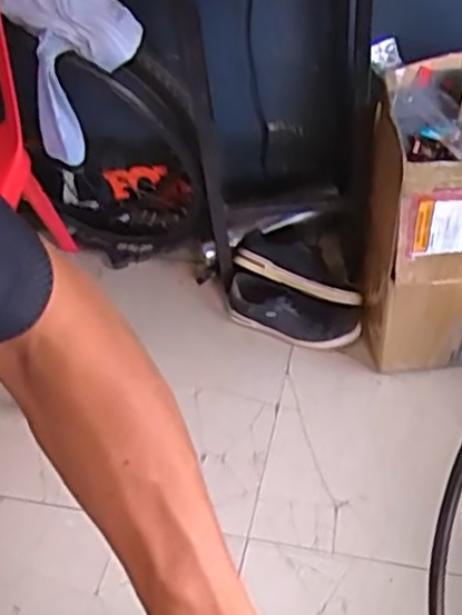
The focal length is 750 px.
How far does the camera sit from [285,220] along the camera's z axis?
149.0cm

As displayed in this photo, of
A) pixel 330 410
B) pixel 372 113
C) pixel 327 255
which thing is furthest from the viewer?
pixel 327 255

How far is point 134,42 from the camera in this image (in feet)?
4.275

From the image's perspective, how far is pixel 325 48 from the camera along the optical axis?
1.235 meters

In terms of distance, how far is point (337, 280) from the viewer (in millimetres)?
1524

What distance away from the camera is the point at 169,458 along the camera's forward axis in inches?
16.94

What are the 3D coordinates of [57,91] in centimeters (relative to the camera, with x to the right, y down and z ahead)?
(-28.3, -35.6, 125.3)

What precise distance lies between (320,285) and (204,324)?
249 millimetres

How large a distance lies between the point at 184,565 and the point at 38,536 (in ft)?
3.297

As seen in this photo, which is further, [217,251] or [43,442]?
[217,251]

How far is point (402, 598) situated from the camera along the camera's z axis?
1.195 meters

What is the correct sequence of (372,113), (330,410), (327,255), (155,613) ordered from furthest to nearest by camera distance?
(327,255)
(330,410)
(372,113)
(155,613)

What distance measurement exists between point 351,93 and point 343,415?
1.895 feet

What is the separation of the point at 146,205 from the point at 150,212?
22 mm

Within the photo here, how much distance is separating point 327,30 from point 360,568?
87.4 centimetres

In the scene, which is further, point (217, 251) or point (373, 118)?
point (217, 251)

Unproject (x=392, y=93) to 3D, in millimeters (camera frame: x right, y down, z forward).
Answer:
(259, -344, 1175)

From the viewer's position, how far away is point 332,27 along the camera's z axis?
117.5cm

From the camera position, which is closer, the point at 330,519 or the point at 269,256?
the point at 330,519

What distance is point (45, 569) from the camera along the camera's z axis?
4.246 feet

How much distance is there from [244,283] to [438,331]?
1.297ft

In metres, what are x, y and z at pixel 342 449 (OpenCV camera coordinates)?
(0.201, 0.256, 1.334)

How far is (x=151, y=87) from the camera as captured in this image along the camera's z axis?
4.464 feet
